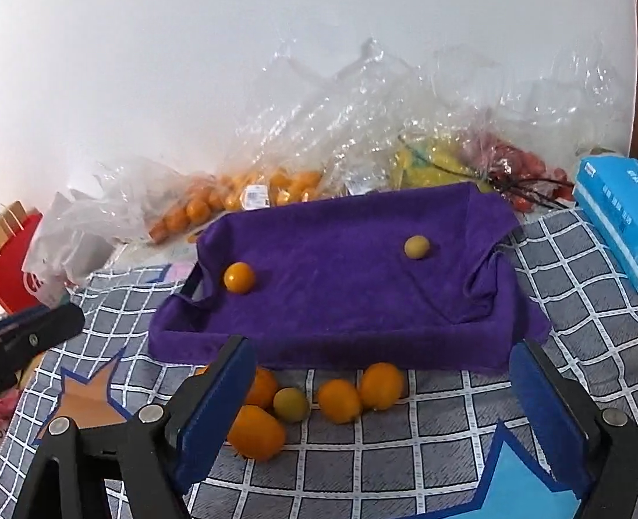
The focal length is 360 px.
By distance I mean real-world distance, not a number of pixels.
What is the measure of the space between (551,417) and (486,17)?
1.694 ft

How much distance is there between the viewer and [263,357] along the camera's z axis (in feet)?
0.99

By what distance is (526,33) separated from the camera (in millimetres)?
376

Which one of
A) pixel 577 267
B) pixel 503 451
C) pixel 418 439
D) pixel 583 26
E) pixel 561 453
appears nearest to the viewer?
pixel 561 453

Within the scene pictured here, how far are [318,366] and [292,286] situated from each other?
0.11 meters

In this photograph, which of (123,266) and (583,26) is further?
(123,266)

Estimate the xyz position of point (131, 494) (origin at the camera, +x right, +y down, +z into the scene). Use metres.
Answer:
(-0.039, 0.045, 0.052)

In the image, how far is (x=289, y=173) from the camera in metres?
0.51

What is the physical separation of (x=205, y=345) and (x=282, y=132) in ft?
1.02

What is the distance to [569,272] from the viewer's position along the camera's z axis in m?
0.28

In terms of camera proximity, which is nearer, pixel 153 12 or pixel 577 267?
pixel 577 267

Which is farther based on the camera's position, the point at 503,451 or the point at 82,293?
the point at 82,293

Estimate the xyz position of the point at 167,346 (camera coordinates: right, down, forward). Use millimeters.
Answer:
(-157, 87, 336)

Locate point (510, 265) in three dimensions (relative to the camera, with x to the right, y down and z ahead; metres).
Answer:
(0.163, 0.007, 0.276)

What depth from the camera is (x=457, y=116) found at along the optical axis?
399 millimetres

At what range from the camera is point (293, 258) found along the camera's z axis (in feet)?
1.37

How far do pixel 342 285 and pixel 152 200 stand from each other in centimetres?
30.8

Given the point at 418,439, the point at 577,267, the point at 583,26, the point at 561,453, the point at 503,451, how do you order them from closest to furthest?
the point at 561,453 → the point at 503,451 → the point at 418,439 → the point at 577,267 → the point at 583,26

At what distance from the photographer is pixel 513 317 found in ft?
0.78

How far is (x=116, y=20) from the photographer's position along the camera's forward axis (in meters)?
0.45

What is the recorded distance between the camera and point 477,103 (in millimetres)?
410

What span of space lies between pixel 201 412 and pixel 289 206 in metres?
0.39

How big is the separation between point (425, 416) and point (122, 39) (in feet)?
2.27
